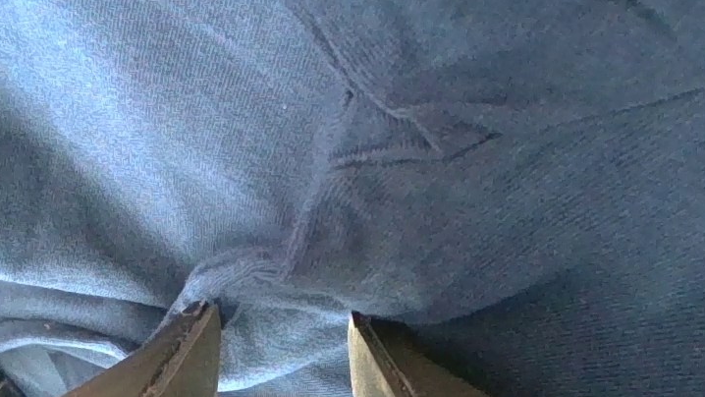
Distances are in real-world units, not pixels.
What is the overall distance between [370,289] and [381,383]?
31mm

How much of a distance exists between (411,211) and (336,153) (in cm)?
1.9

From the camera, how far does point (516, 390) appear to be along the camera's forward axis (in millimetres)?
128

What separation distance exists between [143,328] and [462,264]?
10.3 cm

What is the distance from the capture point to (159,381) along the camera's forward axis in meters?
0.090

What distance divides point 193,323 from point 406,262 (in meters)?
0.043

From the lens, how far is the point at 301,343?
15.3 cm

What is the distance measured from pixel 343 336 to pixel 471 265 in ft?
0.143

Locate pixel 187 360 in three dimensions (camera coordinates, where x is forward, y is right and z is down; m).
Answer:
(0.102, -0.028, 0.027)

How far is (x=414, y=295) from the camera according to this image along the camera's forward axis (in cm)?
12.7

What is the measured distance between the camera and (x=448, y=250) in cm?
12.2

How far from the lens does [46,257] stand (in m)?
0.166

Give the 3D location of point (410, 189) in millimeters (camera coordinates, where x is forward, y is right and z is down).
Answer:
(122, 11, -2)

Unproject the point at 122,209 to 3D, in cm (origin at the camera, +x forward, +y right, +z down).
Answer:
(16.3, -6.1, 0.3)

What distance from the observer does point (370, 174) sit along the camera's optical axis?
0.124 meters

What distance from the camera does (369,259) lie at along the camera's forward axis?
127mm

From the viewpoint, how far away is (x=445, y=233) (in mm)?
121
